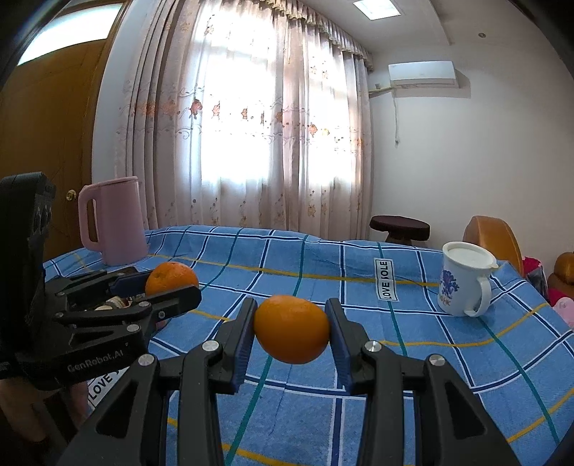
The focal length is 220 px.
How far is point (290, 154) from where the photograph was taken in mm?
1531

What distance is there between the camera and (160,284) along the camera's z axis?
0.140 m

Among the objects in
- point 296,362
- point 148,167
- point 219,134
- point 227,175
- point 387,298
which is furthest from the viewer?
point 227,175

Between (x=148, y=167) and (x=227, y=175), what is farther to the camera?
(x=227, y=175)

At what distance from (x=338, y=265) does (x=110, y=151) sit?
44.55 inches

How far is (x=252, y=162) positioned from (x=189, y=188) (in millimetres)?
462

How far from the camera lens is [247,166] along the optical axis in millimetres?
1364

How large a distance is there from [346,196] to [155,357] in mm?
2192

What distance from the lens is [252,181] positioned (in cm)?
141.2

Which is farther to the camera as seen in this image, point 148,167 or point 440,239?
point 440,239

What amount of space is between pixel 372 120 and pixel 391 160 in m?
0.561

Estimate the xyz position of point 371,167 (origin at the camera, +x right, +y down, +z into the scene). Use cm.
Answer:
(99.1, -77.6, 238.1)

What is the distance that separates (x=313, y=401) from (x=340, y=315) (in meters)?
0.120

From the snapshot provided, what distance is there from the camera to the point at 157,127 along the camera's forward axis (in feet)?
3.033

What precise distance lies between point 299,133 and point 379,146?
4.137 ft

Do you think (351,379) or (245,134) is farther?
(245,134)

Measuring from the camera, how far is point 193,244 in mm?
493

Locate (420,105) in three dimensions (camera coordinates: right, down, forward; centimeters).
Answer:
(146.3, -144.8, 181.3)

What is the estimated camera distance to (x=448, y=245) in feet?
0.943

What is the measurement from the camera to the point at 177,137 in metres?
1.013

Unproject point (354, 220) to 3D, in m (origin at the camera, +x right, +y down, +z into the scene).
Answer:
(0.707, -0.131, 2.249)

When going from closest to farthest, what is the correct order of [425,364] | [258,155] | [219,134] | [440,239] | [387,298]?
1. [425,364]
2. [387,298]
3. [219,134]
4. [258,155]
5. [440,239]

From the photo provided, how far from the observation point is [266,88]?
1.289 metres
